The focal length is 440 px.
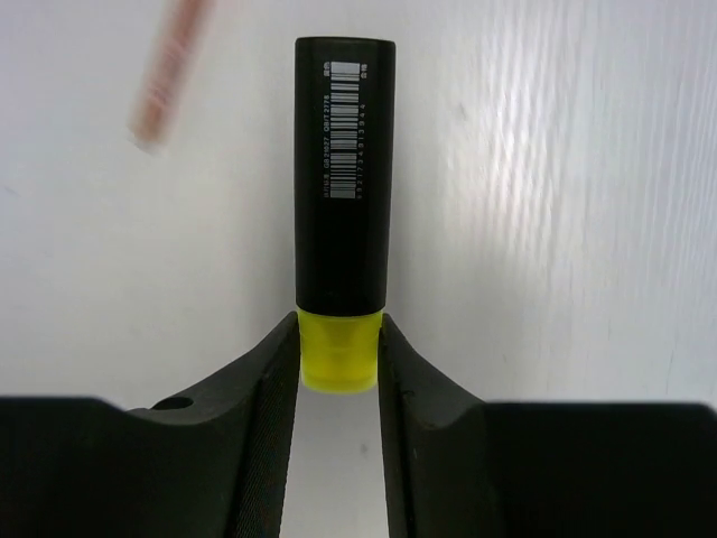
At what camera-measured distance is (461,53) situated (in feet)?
0.623

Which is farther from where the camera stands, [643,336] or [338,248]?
[643,336]

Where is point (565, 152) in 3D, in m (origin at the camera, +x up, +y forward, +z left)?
(0.054, 0.192, -0.091)

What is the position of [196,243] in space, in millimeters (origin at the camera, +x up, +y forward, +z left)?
(17, 230, 85)

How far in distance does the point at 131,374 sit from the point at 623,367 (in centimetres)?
26.6

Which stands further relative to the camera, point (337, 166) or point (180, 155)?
point (180, 155)

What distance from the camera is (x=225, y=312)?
237 mm

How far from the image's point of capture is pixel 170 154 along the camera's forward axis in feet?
0.727

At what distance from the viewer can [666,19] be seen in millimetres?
175

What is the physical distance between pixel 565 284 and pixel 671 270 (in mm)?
46

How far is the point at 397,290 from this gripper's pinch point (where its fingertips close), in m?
0.075

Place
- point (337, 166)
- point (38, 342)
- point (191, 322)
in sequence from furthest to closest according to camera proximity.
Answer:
point (38, 342), point (191, 322), point (337, 166)

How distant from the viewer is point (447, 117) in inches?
7.75

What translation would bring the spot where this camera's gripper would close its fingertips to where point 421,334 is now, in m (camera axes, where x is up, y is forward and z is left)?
(-0.013, 0.073, -0.038)

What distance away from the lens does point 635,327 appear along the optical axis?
20.4cm

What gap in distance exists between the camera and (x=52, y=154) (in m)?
0.232

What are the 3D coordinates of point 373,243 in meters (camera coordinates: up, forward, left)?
(0.009, 0.121, -0.004)

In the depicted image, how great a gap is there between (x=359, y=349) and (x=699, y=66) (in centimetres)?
18.1

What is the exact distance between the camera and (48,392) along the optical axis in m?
0.270

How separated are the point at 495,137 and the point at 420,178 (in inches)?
1.48

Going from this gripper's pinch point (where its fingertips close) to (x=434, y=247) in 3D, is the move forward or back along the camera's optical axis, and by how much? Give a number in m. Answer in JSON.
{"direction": "forward", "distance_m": 0.062}

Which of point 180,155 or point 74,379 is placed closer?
point 180,155

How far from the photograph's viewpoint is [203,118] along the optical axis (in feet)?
0.704

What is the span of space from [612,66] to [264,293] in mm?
189

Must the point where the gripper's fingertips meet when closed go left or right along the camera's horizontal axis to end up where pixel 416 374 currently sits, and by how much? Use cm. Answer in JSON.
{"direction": "right", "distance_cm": 1.9}

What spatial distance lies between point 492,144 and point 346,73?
0.366 feet

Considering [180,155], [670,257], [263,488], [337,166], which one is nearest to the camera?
[263,488]
